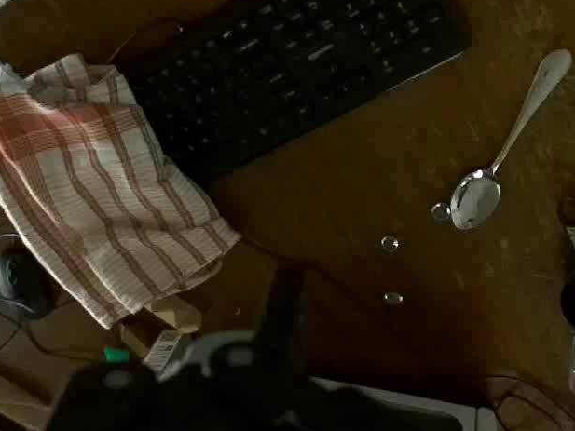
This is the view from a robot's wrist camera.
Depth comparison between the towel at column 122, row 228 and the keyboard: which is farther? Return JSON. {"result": "towel"}
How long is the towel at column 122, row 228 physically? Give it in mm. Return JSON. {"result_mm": 279}
